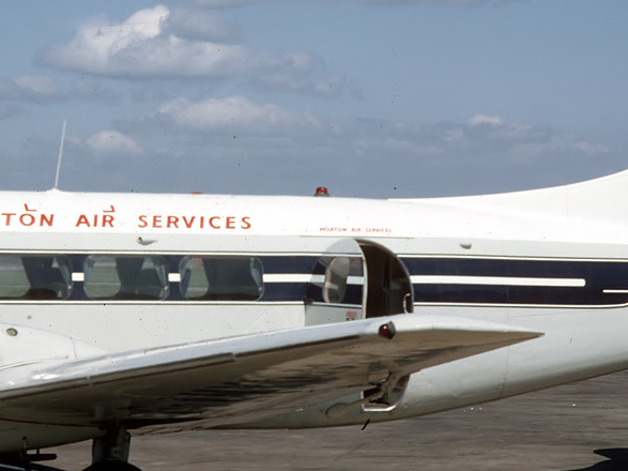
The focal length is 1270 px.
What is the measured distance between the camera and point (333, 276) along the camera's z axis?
12381mm

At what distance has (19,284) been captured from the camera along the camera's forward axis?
1169 cm

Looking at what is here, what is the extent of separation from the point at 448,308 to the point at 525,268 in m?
0.96

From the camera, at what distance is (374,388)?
10.6 m

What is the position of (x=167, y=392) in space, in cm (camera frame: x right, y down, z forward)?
(-110, 118, 945)

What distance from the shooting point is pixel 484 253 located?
13.0 m

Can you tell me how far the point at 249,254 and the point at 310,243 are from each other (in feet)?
2.06

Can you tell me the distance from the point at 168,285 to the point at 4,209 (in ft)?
5.70

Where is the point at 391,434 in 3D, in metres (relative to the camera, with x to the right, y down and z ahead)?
(1.12, 2.91, 18.62)

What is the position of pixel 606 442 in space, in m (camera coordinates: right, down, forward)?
(4.07, 2.90, 17.94)

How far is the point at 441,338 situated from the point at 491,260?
5630 millimetres

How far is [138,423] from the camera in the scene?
10844 millimetres

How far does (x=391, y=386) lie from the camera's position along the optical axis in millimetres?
10164

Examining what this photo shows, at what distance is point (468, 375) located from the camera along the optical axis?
12.6 meters

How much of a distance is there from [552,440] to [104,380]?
10568 mm

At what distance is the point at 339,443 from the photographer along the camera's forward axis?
17.6 meters

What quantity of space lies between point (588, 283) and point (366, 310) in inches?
97.3

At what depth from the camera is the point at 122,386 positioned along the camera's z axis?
9.12 metres
